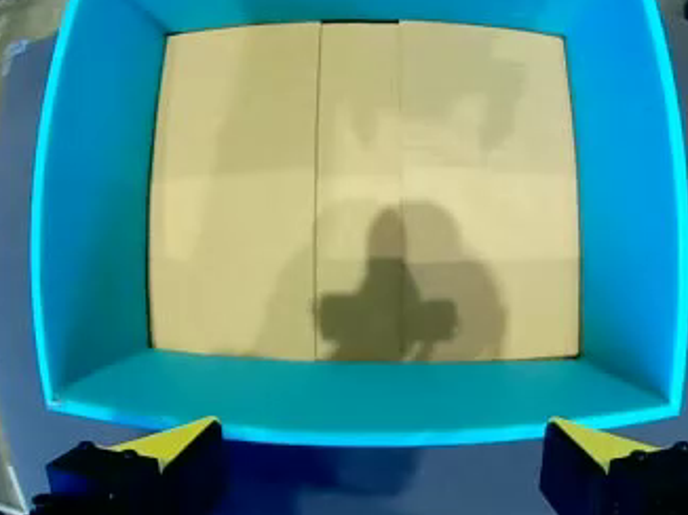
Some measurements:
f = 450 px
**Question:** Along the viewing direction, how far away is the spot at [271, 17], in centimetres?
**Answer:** I'd say 34 cm.

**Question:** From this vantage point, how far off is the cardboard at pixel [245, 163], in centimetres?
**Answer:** Roughly 35 cm.

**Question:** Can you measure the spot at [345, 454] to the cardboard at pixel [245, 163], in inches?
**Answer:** Close to 10 in.

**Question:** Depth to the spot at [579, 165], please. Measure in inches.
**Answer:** It's 13 in away.

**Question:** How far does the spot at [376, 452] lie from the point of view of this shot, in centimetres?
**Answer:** About 34 cm from the camera.

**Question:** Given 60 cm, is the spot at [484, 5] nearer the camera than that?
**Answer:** yes

